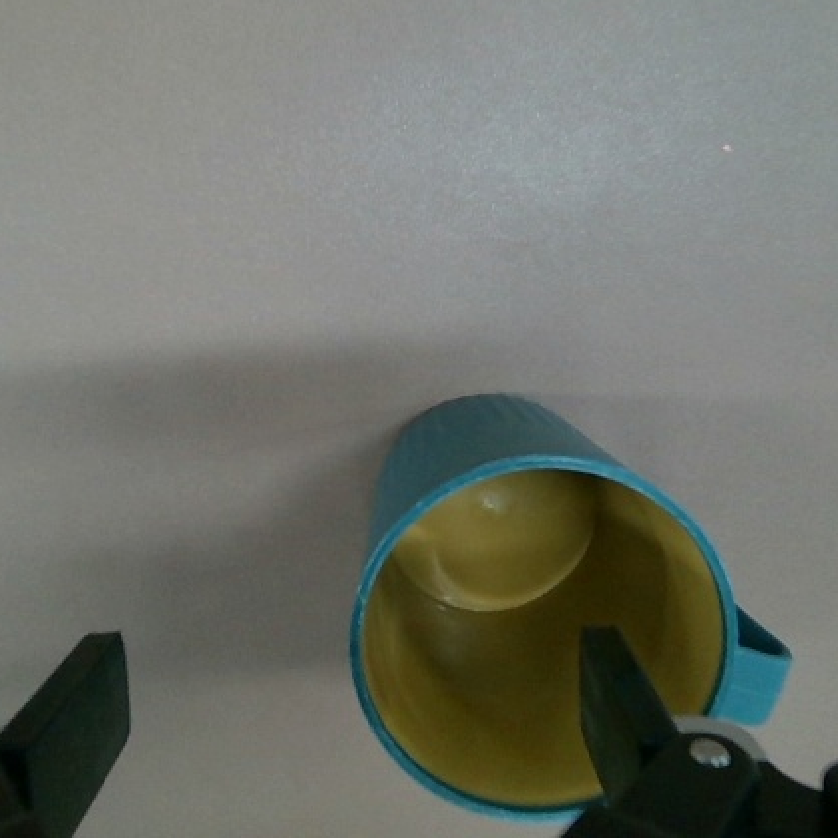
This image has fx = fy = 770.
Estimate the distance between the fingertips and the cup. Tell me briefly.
Estimated at 0.099 m.
